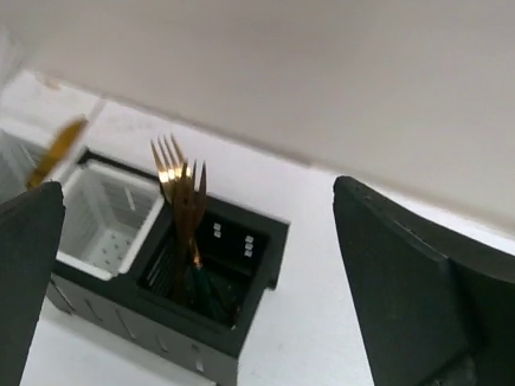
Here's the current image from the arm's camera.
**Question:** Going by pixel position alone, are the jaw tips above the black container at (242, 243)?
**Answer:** yes

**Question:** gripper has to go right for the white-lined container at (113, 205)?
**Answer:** no

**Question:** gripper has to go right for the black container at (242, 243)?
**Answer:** yes

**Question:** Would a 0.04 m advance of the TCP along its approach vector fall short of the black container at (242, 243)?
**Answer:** yes

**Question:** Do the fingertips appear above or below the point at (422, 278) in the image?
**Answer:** above

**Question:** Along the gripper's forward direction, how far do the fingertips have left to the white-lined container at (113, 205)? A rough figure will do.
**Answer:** 14 cm

